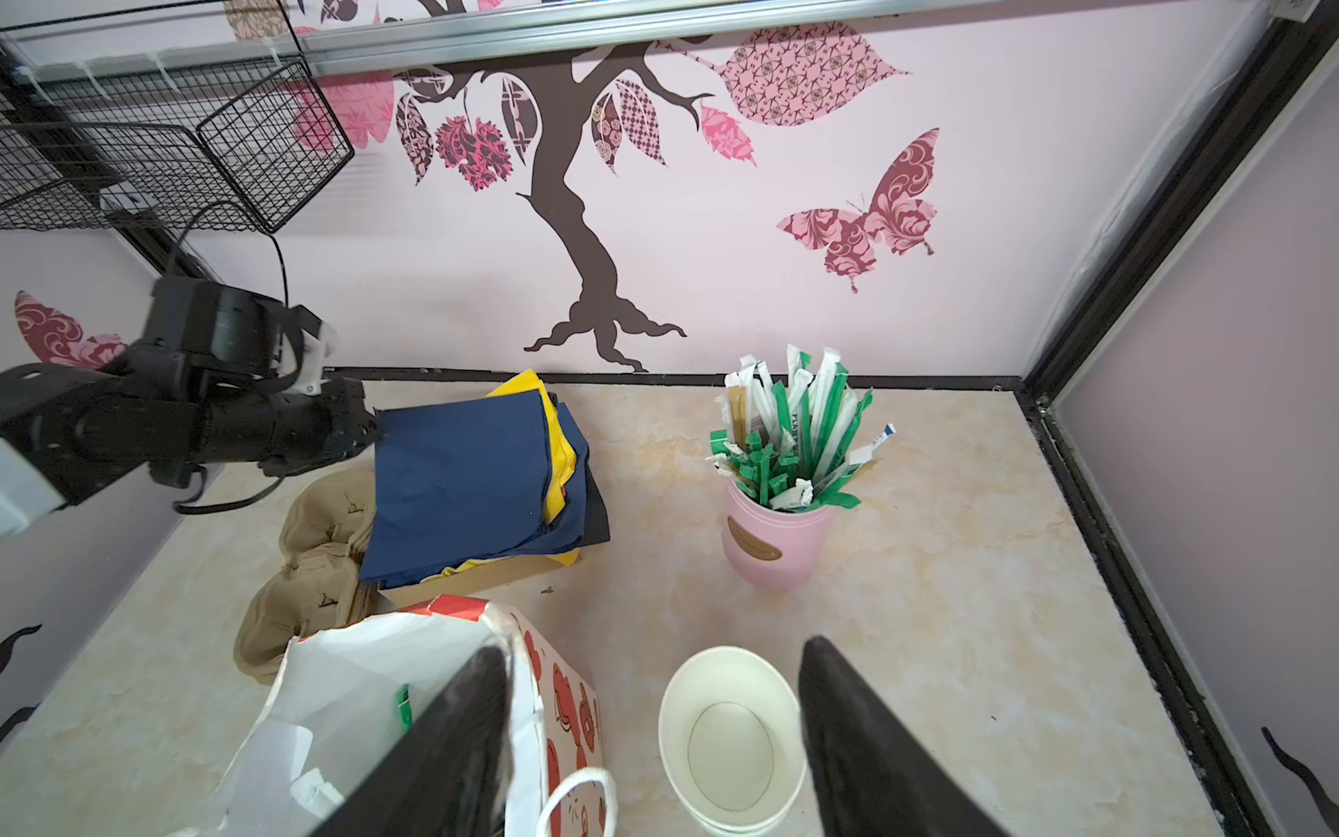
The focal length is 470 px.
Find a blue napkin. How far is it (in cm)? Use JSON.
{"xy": [462, 457], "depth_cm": 58.9}
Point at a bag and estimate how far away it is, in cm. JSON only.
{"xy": [328, 727], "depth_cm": 26.9}
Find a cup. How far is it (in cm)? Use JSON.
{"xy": [732, 742], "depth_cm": 34.7}
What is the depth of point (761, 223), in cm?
56.6
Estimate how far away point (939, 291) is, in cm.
60.0
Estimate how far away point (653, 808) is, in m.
0.40
